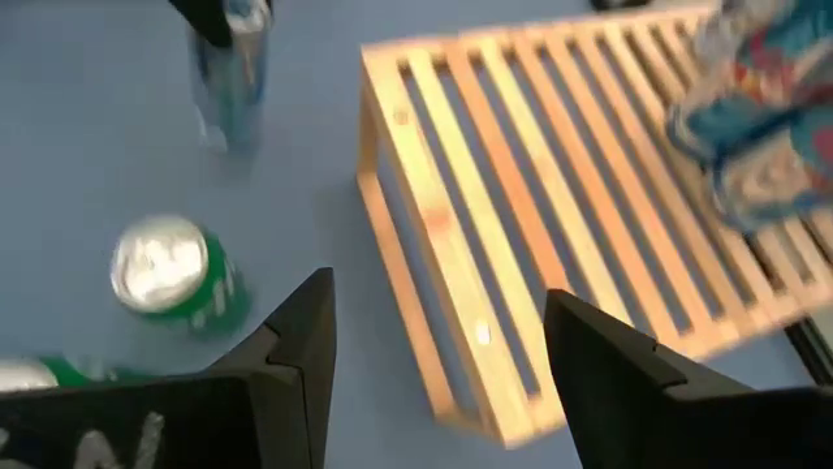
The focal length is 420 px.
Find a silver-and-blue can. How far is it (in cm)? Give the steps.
Location: (227, 69)
Endpoints: (191, 76), (264, 76)
Size in pixels = 264 − 191 = 73 px
True size ≈ 5.1 cm
Distance from the camera = focal length × true size ÷ size in pixels = 420 × 5.1 ÷ 73 = 29.3 cm
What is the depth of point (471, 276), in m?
0.236
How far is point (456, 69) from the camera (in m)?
0.286
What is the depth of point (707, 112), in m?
0.263
